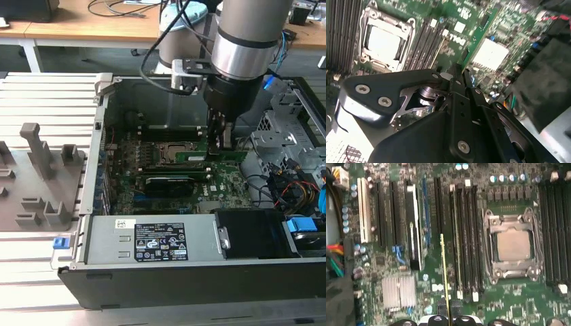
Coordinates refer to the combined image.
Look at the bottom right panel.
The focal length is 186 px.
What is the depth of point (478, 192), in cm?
25.7
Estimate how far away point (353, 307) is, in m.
0.232
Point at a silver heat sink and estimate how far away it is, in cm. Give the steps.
Position in the image: (398, 293)
Opposite edges: (397, 274), (401, 308)
Apparent size = √((401 - 397)² + (308 - 274)²) = 34 px
Actual size ≈ 4.6 cm
Distance from the camera = focal length · actual size / apparent size = 186 · 4.6 / 34 = 25.2 cm
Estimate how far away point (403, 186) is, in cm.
26.0
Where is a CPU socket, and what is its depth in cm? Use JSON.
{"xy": [511, 247], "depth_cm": 24.9}
